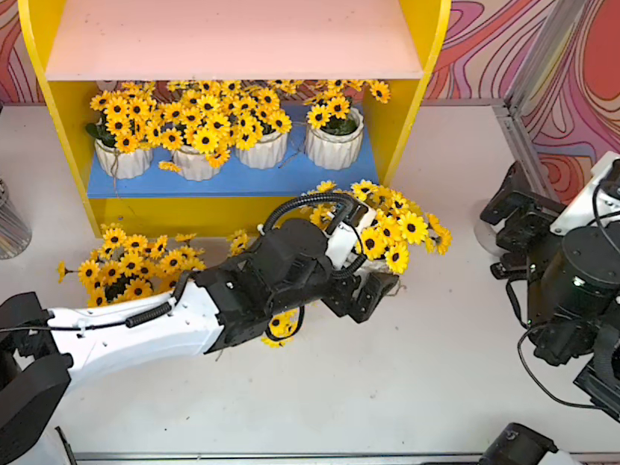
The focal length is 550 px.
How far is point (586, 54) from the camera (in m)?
1.041
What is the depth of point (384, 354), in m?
0.875
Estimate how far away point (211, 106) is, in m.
0.822
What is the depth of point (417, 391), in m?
0.843
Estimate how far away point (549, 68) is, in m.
1.154
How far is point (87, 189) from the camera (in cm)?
90.0
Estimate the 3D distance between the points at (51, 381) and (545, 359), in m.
0.439
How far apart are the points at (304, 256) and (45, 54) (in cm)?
43.2
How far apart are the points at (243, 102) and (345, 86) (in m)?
0.156
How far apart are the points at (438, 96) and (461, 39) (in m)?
0.158
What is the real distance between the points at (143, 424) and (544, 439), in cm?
54.0
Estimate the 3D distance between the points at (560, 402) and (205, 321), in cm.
32.0
